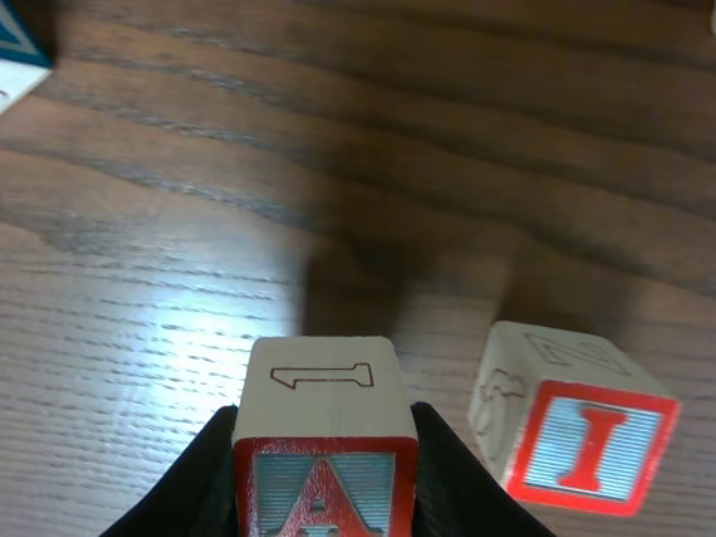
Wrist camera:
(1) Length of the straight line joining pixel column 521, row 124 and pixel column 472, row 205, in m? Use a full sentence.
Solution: The estimated distance from pixel column 472, row 205 to pixel column 521, row 124 is 0.021 m.
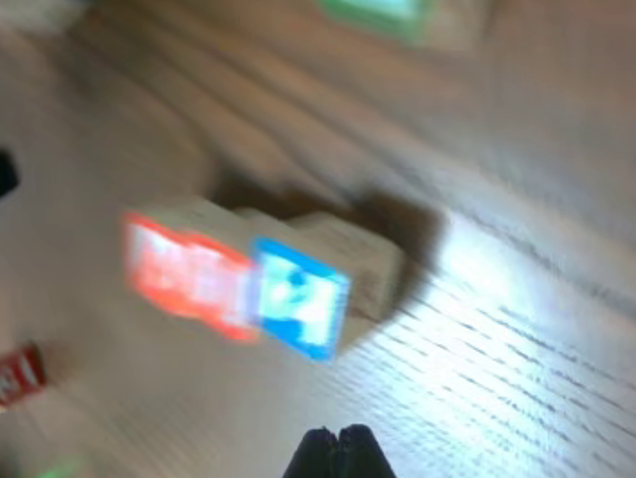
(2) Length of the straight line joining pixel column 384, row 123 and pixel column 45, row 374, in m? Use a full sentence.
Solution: The estimated distance from pixel column 45, row 374 to pixel column 384, row 123 is 0.294 m.
